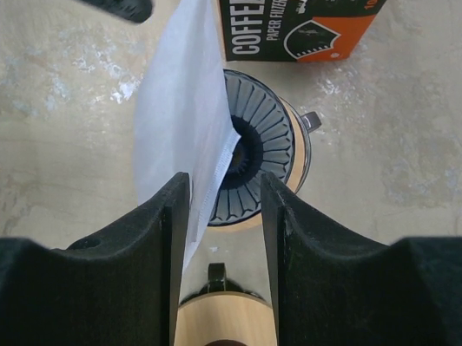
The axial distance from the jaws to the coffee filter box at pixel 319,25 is 18.4 cm.
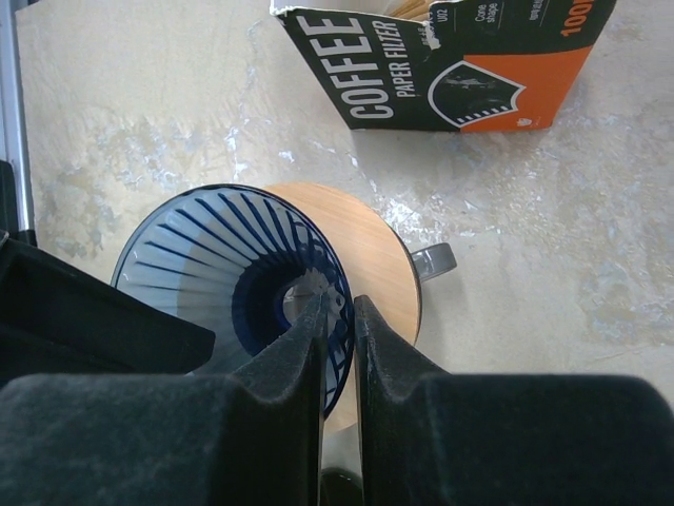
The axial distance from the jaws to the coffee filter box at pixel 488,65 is 11.1 cm.
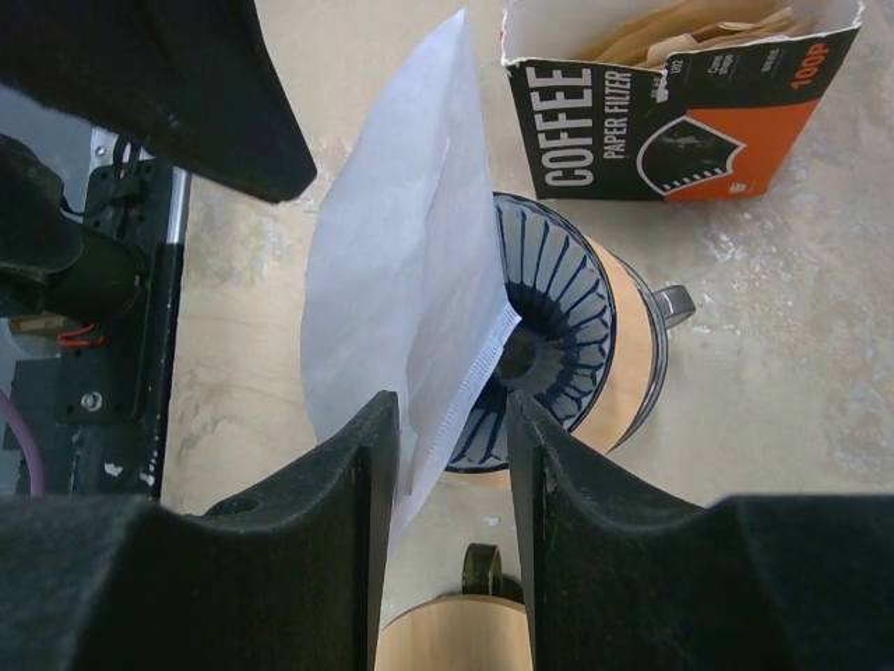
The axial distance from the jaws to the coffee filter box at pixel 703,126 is 15.7 cm.
